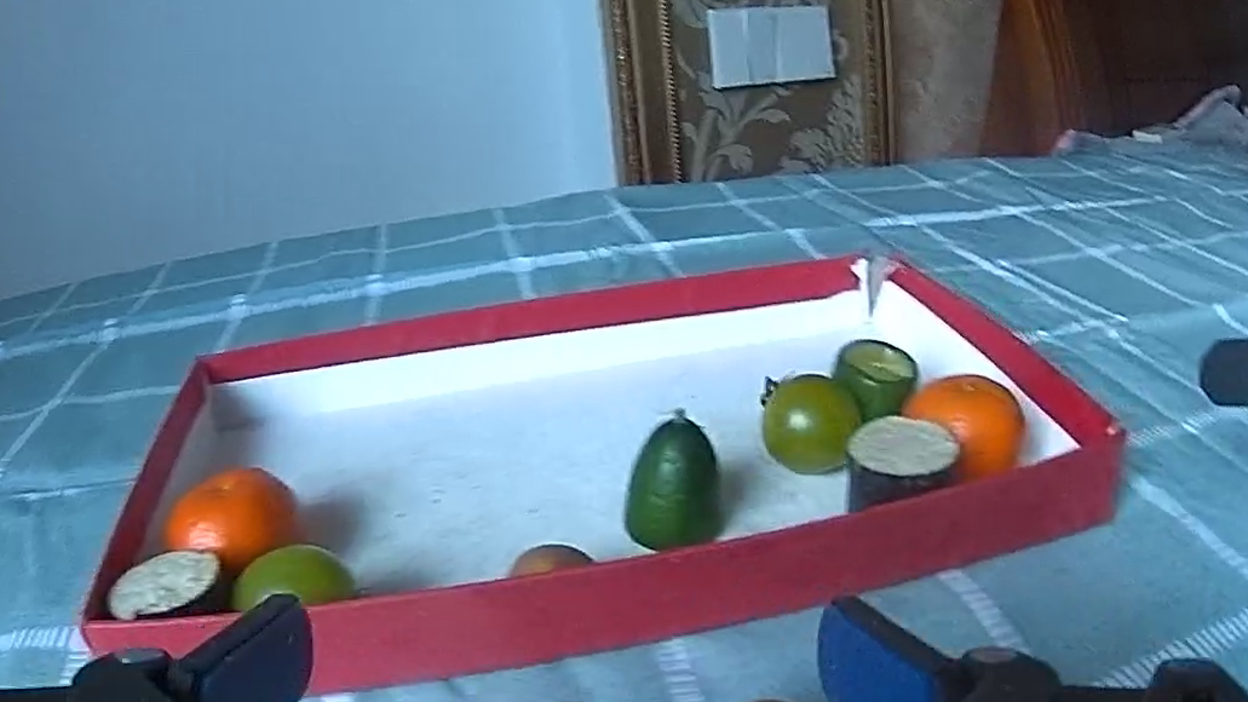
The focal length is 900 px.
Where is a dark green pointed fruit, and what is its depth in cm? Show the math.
Pixel: (672, 484)
Opposite edges: (628, 481), (719, 481)
Span in the image = 719 − 628 = 91 px
Physical span ≈ 2.8 cm
Distance from the camera = focal length × physical span / span in the image = 900 × 2.8 / 91 = 27.7 cm
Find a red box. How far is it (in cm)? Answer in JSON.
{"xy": [707, 586], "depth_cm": 22.8}
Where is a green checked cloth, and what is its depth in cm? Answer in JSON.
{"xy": [1138, 567], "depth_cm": 23.2}
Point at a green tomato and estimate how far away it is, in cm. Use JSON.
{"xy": [814, 421], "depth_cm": 29.5}
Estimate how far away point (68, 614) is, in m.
0.27
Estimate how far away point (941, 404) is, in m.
0.28
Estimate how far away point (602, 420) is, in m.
0.35
